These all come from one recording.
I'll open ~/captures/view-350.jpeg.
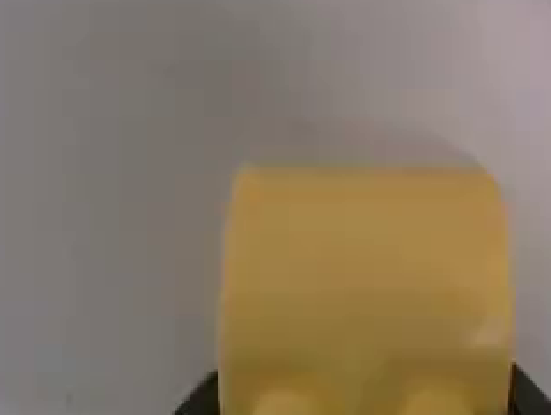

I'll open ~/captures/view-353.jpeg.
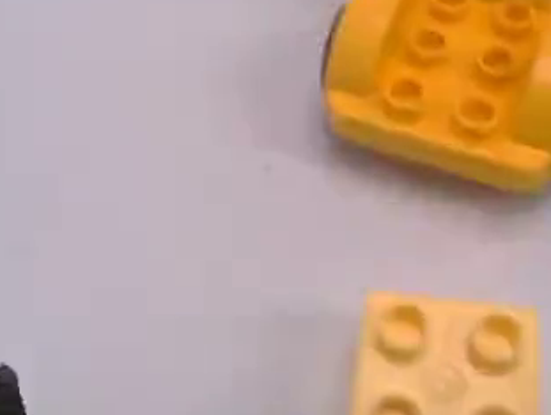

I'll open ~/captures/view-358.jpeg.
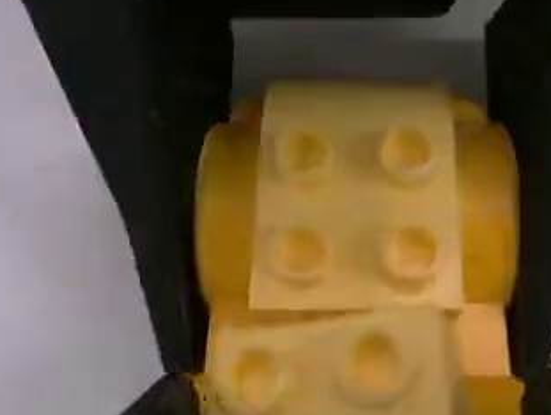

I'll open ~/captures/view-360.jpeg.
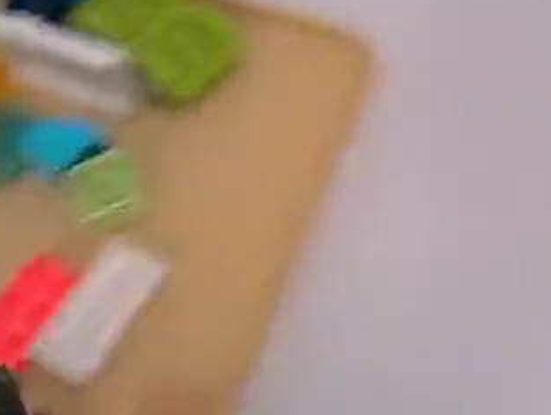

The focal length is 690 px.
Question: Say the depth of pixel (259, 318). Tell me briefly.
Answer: About 346 mm from the camera.

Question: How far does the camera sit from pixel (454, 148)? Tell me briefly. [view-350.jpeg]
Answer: Maybe 85 mm.

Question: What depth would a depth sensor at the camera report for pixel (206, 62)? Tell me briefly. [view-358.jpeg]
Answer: Looks like 129 mm.

